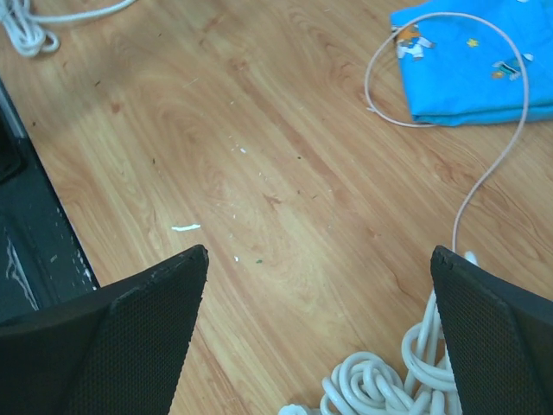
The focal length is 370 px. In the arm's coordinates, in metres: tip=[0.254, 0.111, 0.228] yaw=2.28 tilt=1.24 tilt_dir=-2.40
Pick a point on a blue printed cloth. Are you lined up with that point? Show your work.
Blue printed cloth: pixel (459, 65)
Spot straight below the gripper: (353, 310)
Gap right in the image: about 0.118 m
Gap up in the image: about 0.244 m
Image right, in the arm's axes = (cos(yaw), sin(yaw)) = (cos(2.28), sin(2.28)) = (-0.651, 0.759)
Image up, in the arm's axes = (-sin(yaw), cos(yaw)) = (-0.759, -0.651)
Move = gap right * image right + gap up * image up = 0.118 * (-0.651, 0.759) + 0.244 * (-0.759, -0.651) = (-0.262, -0.069) m
Goal = tip + move = (0.254, 0.111) + (-0.262, -0.069) = (-0.008, 0.042) m
Length of the move = sqrt((-0.262)^2 + (-0.069)^2) = 0.271 m
Lined up (within 0.02 m)? 0.271 >= 0.02, so no
